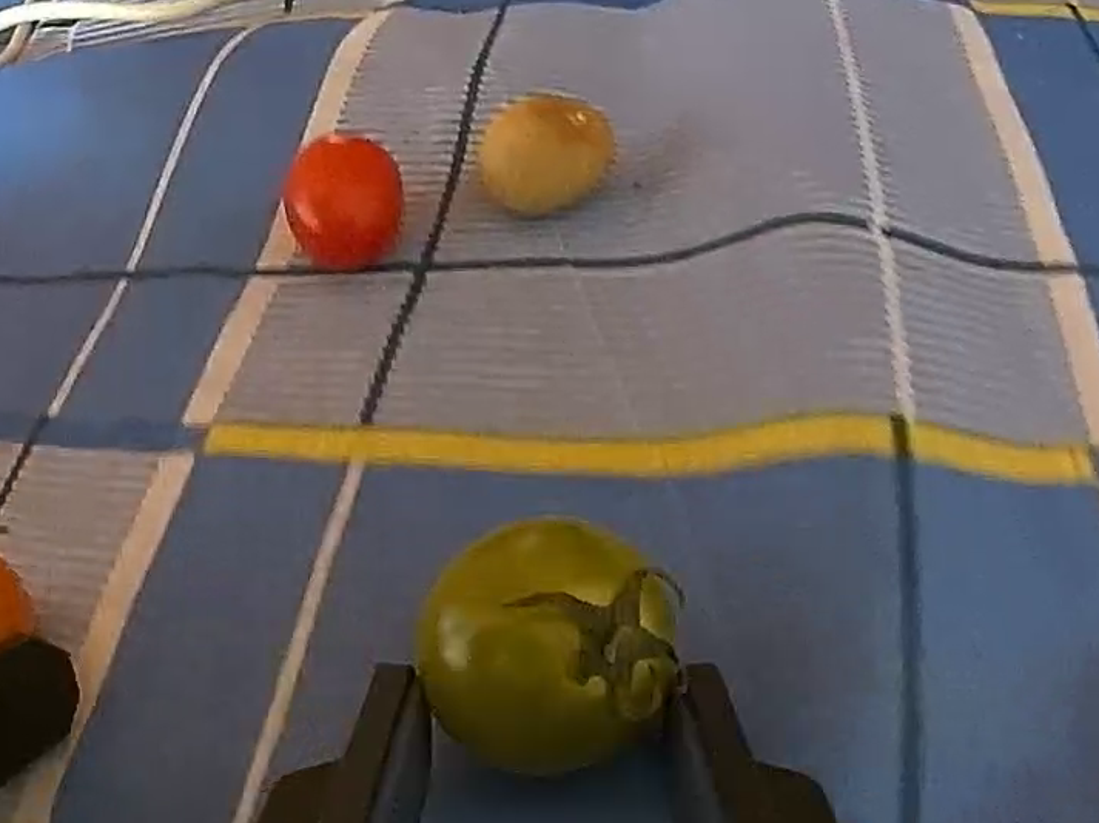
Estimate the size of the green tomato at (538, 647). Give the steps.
True size ≈ 3.1 cm
Opposite edges: (415, 644), (675, 651)
Size in the image = √((675 - 415)² + (651 - 644)²) = 260 px
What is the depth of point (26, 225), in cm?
22.8
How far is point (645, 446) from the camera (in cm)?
15.4
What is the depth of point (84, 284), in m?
0.208
